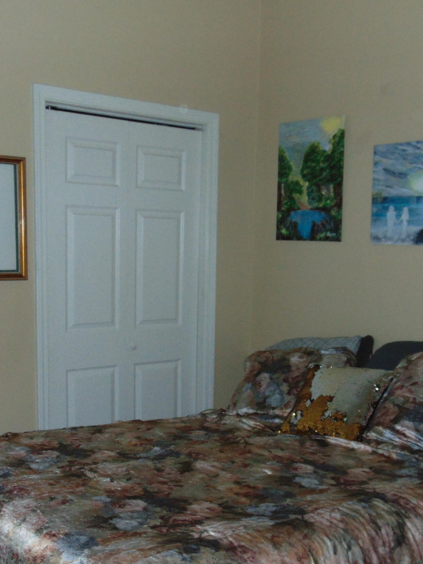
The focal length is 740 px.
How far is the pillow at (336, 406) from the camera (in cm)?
328.6
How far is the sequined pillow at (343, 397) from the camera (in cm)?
328.6
